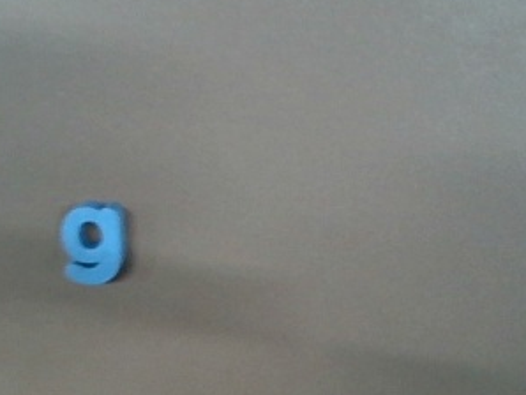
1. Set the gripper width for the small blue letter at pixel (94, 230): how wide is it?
1.0 in
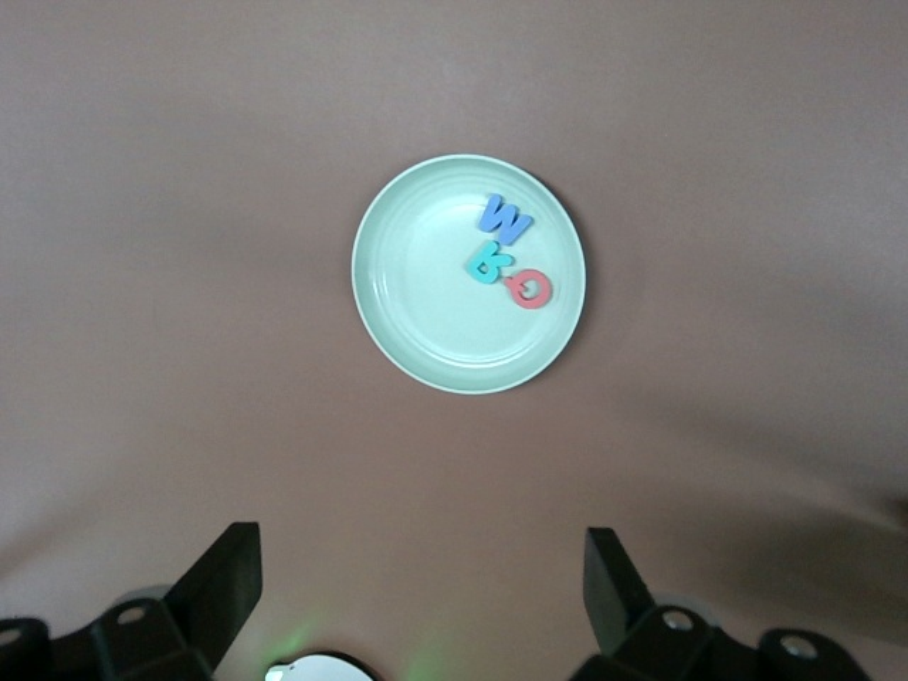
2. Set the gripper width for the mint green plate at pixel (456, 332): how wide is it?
7.8 in
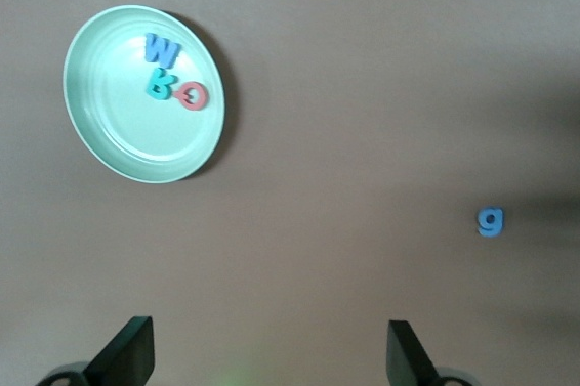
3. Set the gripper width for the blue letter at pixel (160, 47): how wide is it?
1.5 in
